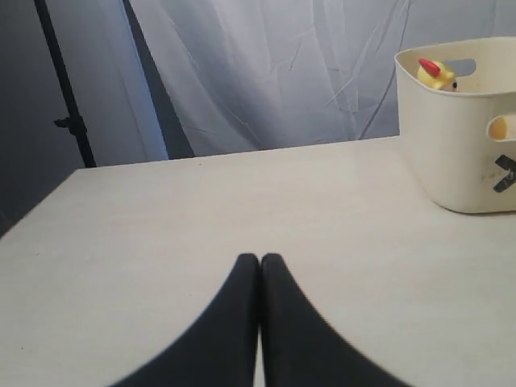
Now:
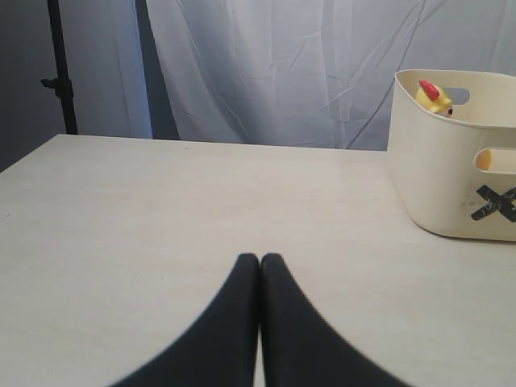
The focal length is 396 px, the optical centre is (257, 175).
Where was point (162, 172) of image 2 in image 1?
[178, 192]
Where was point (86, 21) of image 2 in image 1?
[89, 57]
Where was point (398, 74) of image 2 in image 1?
[398, 56]
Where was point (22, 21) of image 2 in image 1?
[29, 67]
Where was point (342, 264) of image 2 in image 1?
[367, 256]
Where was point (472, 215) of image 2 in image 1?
[495, 188]
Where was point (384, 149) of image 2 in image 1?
[397, 134]
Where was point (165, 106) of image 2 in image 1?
[176, 126]
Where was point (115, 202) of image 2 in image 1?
[137, 228]
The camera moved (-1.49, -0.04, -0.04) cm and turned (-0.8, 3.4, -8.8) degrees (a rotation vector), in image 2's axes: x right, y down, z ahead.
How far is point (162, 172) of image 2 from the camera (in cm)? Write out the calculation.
Match in image 1: (178, 192)
Lens distortion: small
Corrected for the turn = (178, 192) rotated by (0.8, -3.4, 8.8) degrees = (152, 172)
Shift in x = 152 - 162 = -10 px
Pixels from centre = 152 - 257 = -105 px
Depth = (focal length * move right - pixels from centre * move ahead) / shift = (396 * (-1.49) - (-105) * (-0.04)) / (-10) = (-590.04 - 4.2) / (-10) = -594.24 / (-10) = 59.4 cm
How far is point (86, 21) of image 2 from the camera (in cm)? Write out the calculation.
Match in image 1: (89, 57)
Lens distortion: small
Corrected for the turn = (89, 57) rotated by (0.8, -3.4, 8.8) degrees = (81, 21)
Shift in x = 81 - 86 = -5 px, too small to triangulate
Estimated depth: about 98.6 cm
